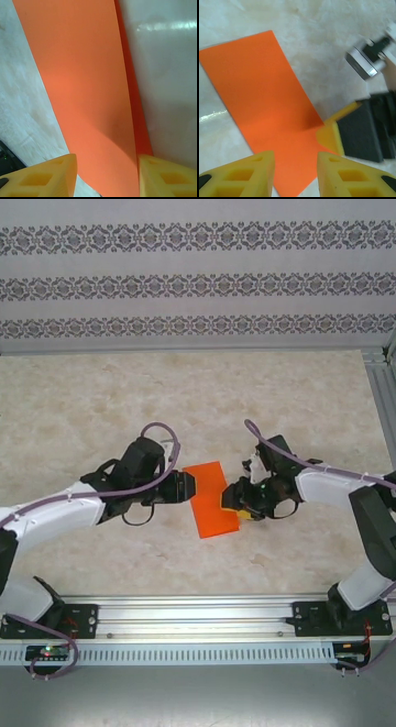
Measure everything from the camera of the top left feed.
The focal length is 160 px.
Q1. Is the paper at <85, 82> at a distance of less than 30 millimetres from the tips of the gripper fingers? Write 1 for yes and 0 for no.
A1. 0

